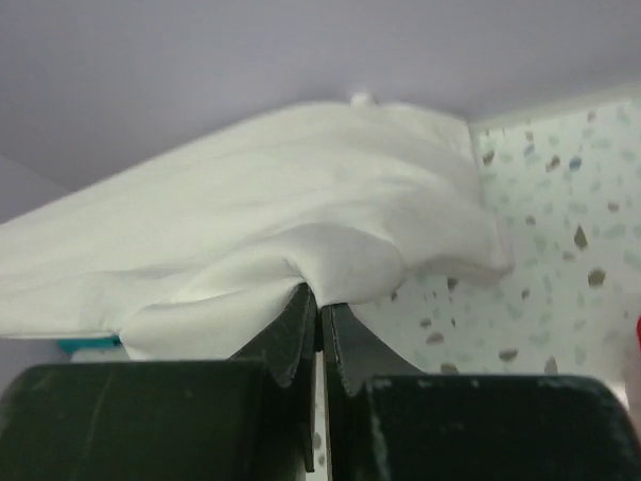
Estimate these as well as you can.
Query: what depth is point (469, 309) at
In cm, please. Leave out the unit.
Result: 45.8
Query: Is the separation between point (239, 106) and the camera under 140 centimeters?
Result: yep
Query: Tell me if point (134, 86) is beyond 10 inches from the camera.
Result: yep
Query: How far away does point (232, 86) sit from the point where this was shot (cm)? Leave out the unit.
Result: 54.1
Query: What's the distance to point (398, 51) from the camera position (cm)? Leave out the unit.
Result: 47.0
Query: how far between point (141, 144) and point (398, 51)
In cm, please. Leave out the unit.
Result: 44.0
